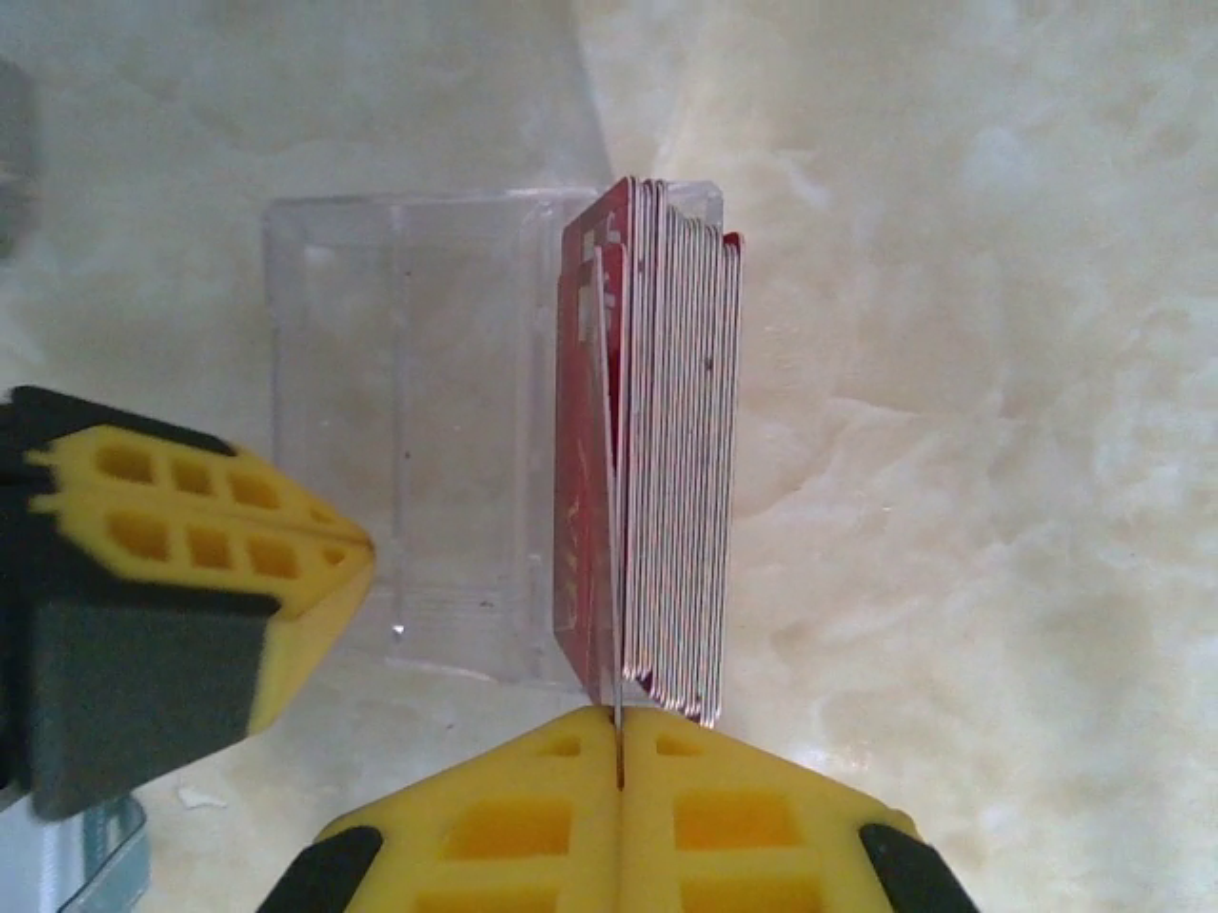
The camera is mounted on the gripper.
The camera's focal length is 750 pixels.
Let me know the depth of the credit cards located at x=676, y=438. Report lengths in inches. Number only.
5.0

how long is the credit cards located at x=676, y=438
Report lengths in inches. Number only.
3.4

